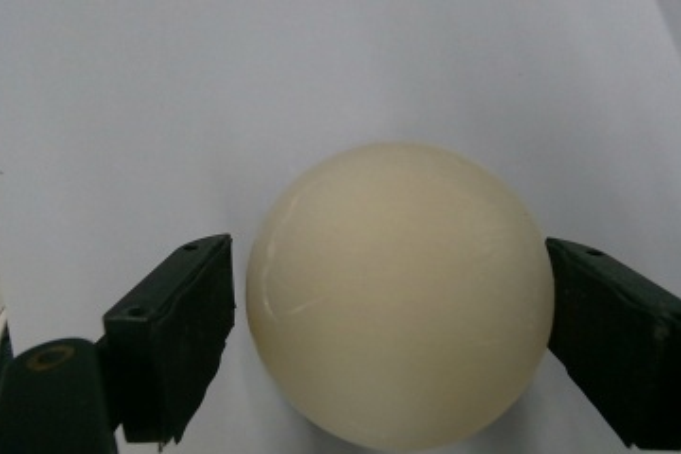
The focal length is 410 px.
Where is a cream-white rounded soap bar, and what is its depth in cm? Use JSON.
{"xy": [401, 279], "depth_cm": 8.2}
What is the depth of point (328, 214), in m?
0.085
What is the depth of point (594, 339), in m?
0.075
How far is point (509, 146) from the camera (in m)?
0.120
